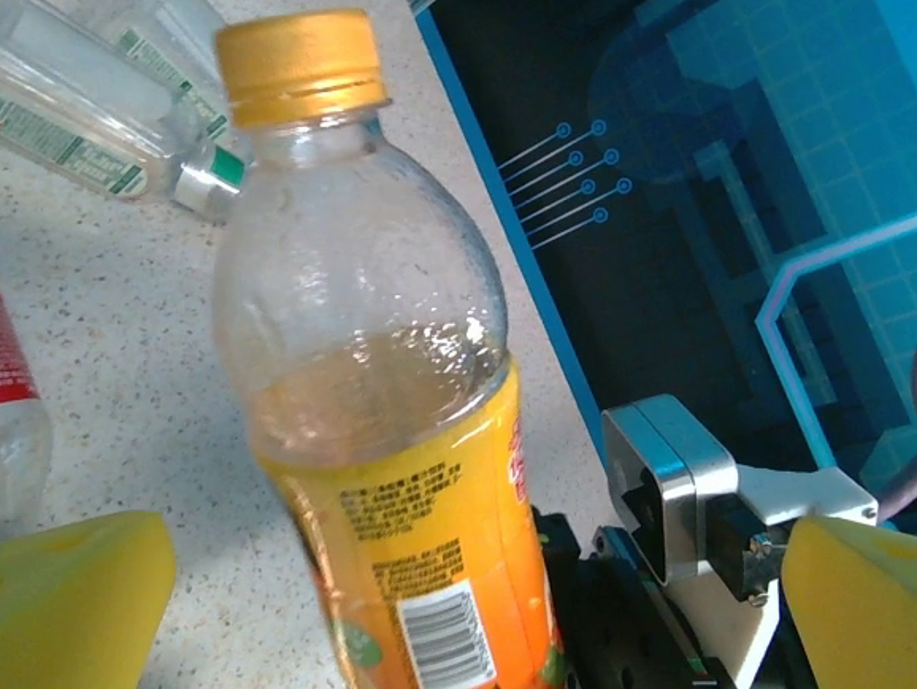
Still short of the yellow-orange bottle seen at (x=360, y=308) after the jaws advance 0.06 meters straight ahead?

No

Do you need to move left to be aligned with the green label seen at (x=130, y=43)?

Yes

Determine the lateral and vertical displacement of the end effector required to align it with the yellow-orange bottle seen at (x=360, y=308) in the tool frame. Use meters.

Left 0.022 meters; up 0.021 meters

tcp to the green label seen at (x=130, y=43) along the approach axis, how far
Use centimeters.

Around 31.0 centimeters

